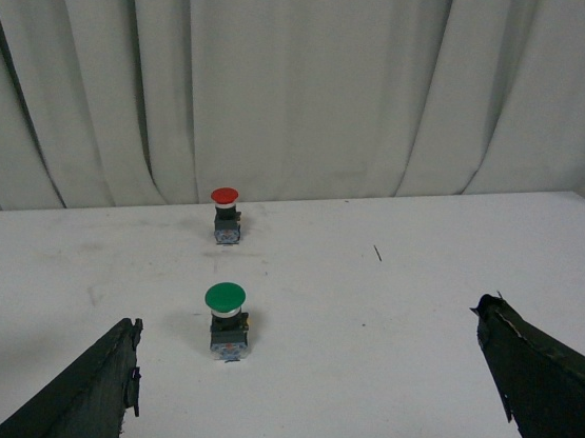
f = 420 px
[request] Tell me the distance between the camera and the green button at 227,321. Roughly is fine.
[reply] about 39 cm
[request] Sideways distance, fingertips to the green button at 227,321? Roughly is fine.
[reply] 4 cm to the left
